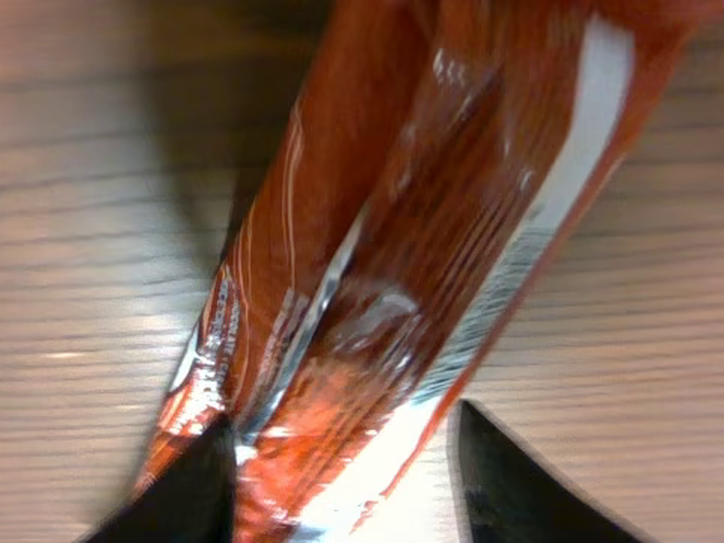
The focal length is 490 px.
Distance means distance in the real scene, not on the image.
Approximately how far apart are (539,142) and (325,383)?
5.0cm

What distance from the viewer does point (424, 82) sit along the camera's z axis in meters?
0.07

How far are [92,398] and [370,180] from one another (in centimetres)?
7.7

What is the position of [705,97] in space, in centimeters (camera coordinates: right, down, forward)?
(5.2, -2.6, 7.7)

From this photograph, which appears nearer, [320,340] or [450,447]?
[320,340]

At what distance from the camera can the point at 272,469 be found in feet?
0.30

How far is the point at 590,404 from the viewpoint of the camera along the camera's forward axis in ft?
0.37

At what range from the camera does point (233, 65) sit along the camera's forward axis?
0.07 m

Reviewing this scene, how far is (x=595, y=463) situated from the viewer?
0.12 meters

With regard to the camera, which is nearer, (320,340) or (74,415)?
(320,340)

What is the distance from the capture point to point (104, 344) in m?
0.09

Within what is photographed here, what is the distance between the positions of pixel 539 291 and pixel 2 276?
0.10 m

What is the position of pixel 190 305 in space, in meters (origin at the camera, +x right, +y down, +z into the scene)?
(-0.032, 0.006, 0.090)

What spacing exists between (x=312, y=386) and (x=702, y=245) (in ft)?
0.24

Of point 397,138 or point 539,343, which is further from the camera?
point 539,343

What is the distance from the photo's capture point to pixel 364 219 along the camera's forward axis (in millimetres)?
73

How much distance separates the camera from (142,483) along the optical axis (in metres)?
0.12

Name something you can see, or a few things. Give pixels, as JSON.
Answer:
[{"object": "white strip", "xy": [548, 196]}]
